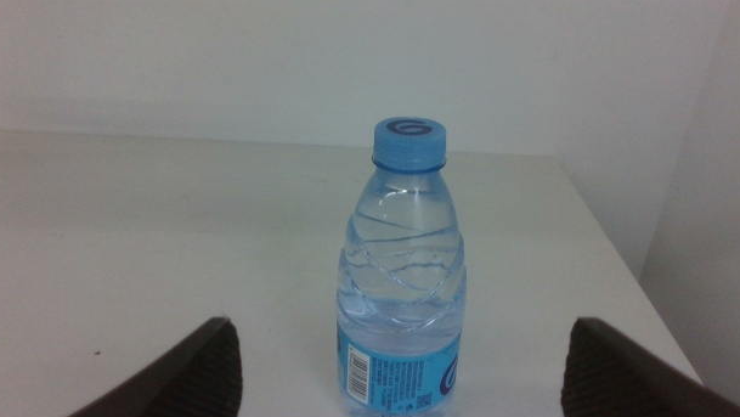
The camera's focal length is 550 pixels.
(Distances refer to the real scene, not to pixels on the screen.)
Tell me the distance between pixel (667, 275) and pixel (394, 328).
around 52.8 centimetres
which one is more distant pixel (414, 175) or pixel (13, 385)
pixel (13, 385)
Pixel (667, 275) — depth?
around 65.2 centimetres
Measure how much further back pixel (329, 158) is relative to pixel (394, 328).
around 36.6 centimetres
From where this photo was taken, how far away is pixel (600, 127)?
around 62.6 centimetres
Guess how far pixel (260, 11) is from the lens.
around 57.5 centimetres
